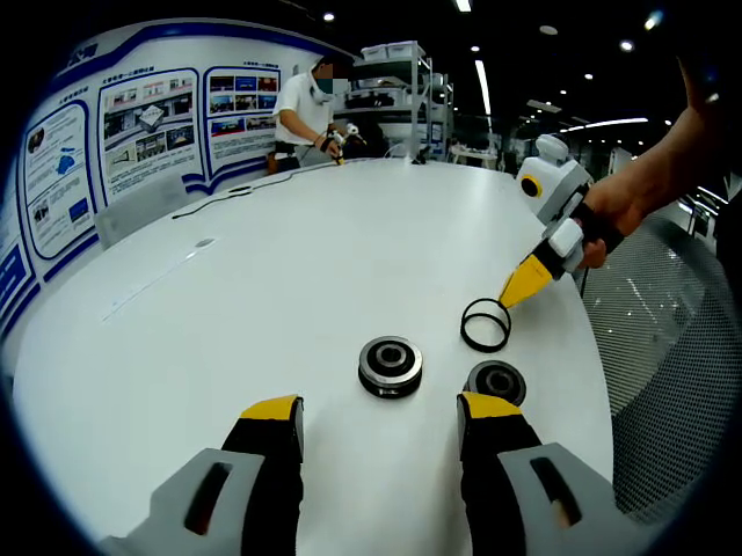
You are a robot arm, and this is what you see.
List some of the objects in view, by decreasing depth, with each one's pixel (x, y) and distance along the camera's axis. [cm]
1. white storage box: [385, 81], 269.8 cm
2. white storage box: [437, 110], 266.6 cm
3. white storage box: [393, 132], 233.6 cm
4. white storage box: [398, 95], 190.1 cm
5. metal bearing: [391, 366], 14.8 cm
6. metal bearing: [496, 378], 13.6 cm

